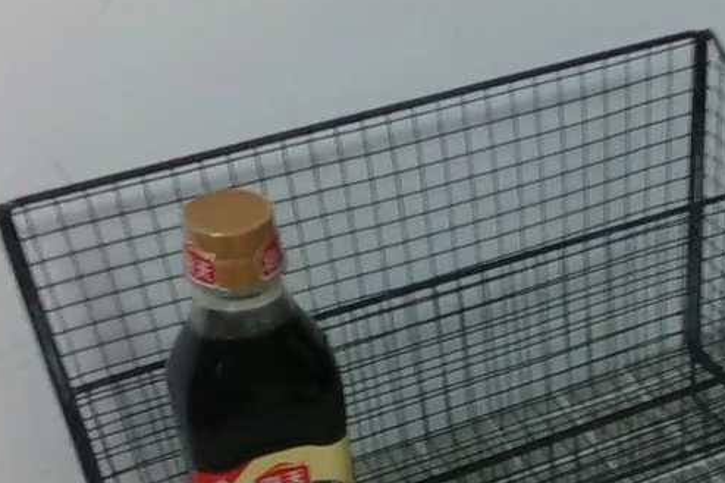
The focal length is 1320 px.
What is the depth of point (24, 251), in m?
0.544
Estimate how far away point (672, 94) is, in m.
0.708
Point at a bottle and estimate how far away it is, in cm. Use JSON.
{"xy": [253, 373], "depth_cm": 50.4}
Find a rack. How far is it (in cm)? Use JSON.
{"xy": [669, 464], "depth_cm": 73.1}
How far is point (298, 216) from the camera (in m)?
0.651
